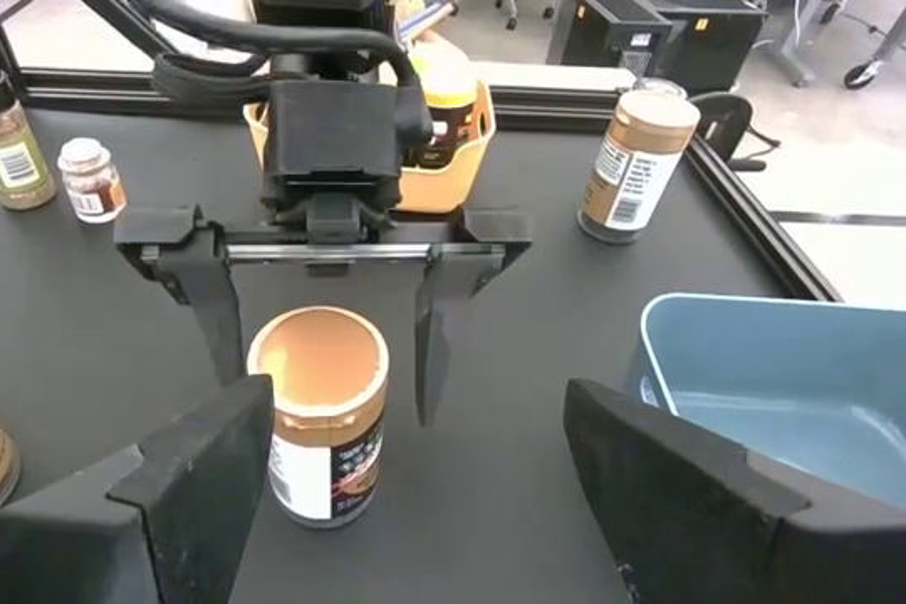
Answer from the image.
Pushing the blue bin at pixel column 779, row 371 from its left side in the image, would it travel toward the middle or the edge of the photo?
The edge.
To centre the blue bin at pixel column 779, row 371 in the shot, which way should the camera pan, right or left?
Right.
